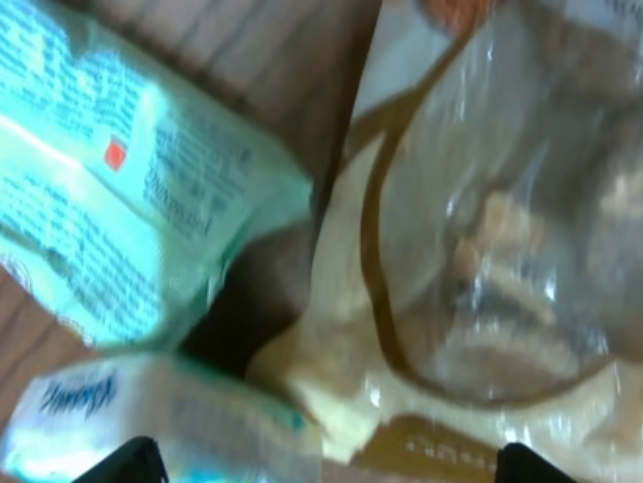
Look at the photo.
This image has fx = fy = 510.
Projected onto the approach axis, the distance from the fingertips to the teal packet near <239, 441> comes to 3.0 centimetres.
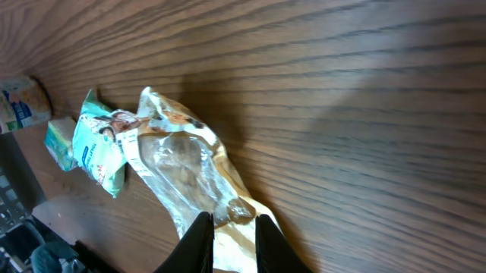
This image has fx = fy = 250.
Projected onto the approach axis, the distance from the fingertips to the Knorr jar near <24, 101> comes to 23.1 centimetres.
